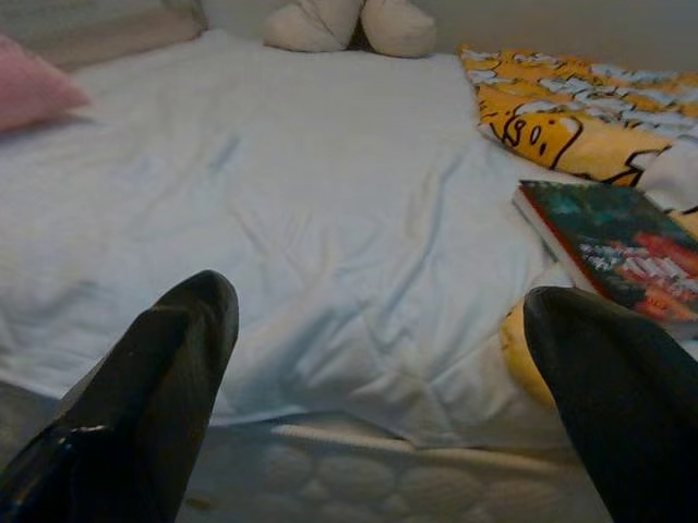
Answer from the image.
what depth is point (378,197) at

19 inches

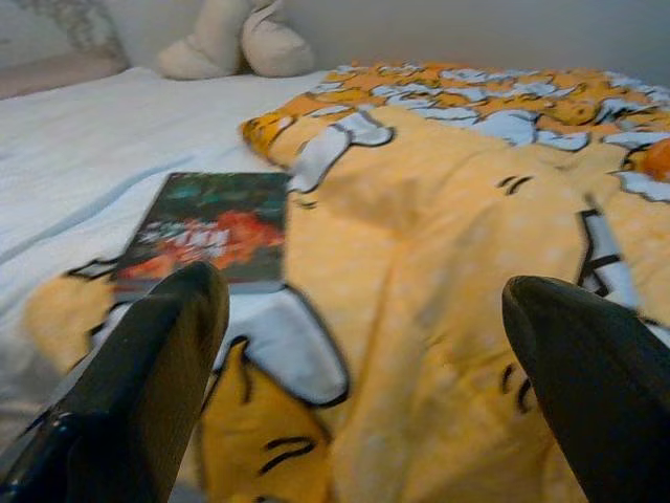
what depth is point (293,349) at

12 inches

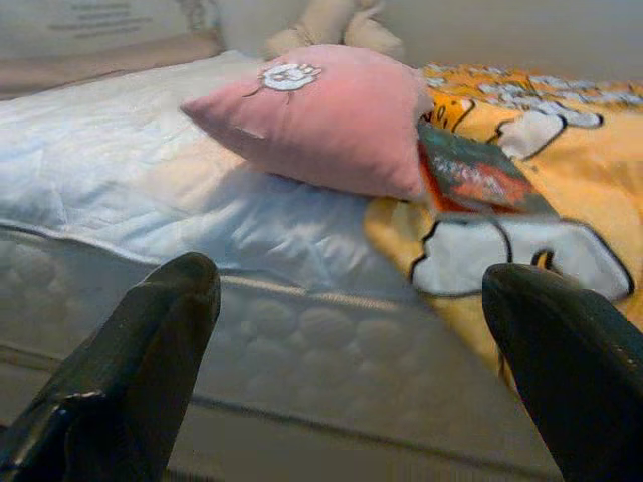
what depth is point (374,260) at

18 inches

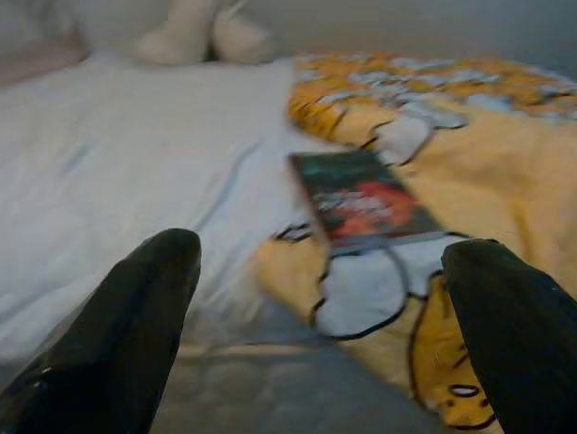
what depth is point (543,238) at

16 inches

